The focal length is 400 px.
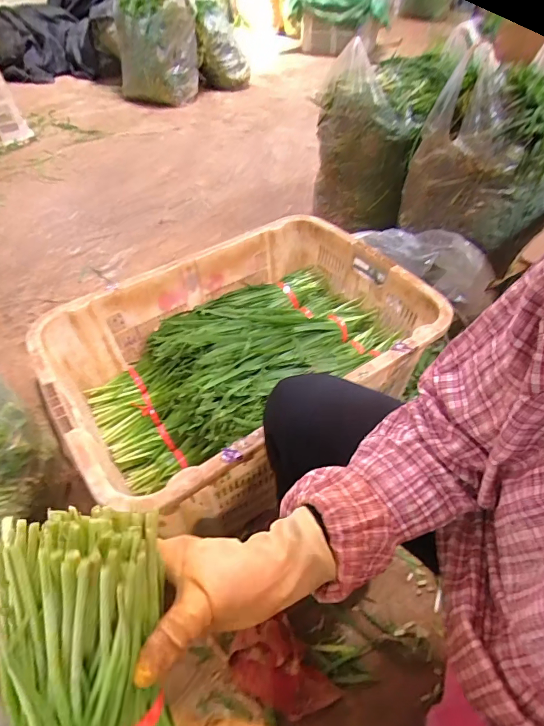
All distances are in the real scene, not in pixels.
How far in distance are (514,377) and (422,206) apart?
0.91 m

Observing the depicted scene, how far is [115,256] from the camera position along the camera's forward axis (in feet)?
4.70

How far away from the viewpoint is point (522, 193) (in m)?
0.98

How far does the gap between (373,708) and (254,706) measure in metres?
0.19

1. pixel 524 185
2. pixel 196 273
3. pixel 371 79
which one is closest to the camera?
pixel 196 273

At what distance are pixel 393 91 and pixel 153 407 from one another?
43.23 inches

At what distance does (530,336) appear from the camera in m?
0.26

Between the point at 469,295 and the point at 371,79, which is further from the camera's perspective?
the point at 371,79

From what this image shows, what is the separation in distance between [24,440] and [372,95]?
3.843 ft

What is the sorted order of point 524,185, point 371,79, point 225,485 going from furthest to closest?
point 371,79 → point 524,185 → point 225,485

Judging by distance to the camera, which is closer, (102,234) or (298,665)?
(298,665)

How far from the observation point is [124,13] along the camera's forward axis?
6.996ft

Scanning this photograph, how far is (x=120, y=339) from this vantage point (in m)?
0.86

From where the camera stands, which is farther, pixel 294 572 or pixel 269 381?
pixel 269 381

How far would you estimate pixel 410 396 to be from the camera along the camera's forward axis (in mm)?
983

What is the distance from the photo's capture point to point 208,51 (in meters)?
2.32

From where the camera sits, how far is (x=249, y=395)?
0.72 meters

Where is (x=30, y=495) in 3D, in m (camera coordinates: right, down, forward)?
(-0.431, 0.236, 0.710)

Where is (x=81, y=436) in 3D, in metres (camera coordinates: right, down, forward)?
(-0.275, 0.106, 0.574)

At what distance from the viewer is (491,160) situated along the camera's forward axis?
0.92 metres

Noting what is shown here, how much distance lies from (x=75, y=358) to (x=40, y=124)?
2133 millimetres

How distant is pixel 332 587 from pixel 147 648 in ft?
0.50

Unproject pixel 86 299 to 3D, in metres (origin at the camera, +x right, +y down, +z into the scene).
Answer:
(-0.352, -0.120, 0.756)
